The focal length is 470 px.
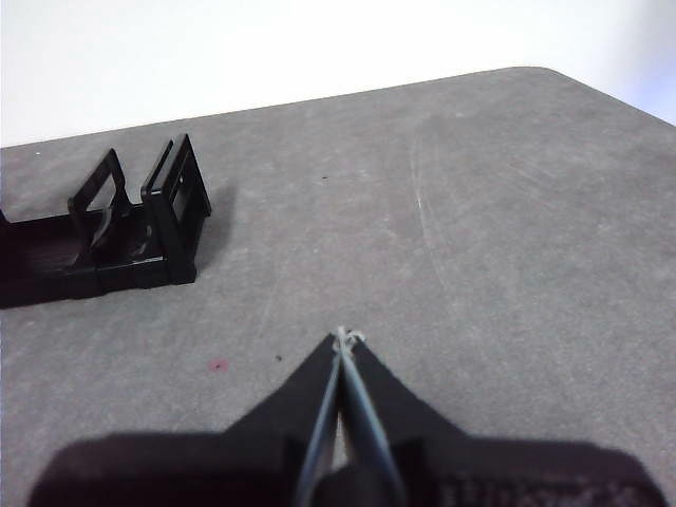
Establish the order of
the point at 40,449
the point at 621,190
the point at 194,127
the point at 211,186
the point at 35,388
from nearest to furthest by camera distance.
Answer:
the point at 40,449, the point at 35,388, the point at 621,190, the point at 211,186, the point at 194,127

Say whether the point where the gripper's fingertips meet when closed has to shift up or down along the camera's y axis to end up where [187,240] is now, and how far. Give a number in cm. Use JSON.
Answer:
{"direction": "up", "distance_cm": 3.5}

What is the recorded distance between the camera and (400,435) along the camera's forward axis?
79mm

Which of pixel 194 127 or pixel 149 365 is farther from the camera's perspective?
pixel 194 127

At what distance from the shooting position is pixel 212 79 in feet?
2.256

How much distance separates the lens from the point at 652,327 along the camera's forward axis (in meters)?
0.278

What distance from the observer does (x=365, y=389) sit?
9.5 cm

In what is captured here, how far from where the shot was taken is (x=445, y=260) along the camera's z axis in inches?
13.90

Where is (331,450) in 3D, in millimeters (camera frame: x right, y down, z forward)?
(-4, 48, 116)

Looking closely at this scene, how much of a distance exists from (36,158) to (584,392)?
2.263ft

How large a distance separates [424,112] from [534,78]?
0.195 metres

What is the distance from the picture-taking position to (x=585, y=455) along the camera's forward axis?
5.7 centimetres

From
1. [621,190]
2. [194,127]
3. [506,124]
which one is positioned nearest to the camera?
[621,190]

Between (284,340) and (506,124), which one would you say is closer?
(284,340)

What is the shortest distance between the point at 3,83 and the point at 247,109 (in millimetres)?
328

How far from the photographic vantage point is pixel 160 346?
1.014ft

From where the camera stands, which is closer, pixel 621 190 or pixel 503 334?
pixel 503 334

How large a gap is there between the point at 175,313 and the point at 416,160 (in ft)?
0.957

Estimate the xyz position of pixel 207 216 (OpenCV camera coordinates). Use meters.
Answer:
(-0.131, -0.034, 0.451)

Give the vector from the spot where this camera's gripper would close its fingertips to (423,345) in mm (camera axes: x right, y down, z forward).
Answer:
(46, 30, 151)

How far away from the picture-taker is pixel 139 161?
0.588m

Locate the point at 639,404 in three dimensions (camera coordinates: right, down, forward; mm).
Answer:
(146, 76, 238)

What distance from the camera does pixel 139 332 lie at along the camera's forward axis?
32.3cm

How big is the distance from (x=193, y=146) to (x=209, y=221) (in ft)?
0.699

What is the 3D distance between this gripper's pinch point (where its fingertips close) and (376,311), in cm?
18.3

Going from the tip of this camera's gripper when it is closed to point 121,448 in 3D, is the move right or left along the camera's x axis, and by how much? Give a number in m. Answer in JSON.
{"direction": "left", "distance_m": 0.026}

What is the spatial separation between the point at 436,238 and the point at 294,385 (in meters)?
0.297
